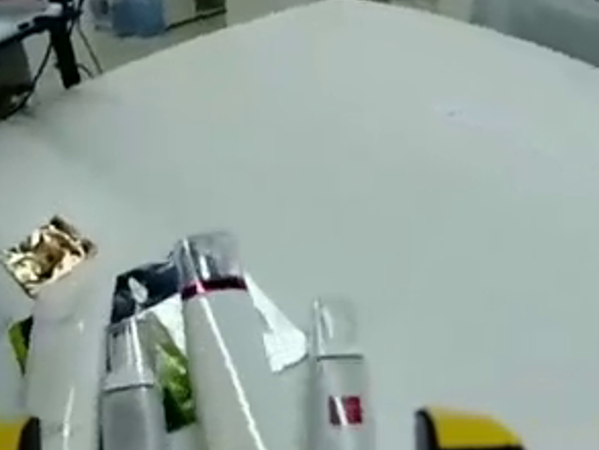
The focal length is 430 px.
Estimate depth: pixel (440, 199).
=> That's 0.352 meters.
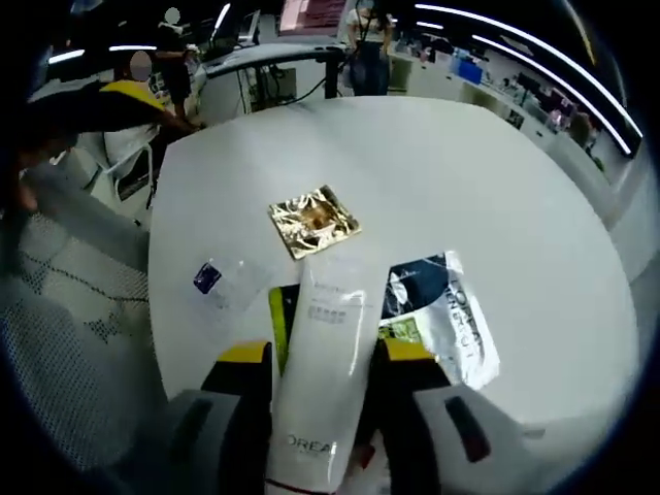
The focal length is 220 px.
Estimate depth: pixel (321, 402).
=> That's 0.088 meters.
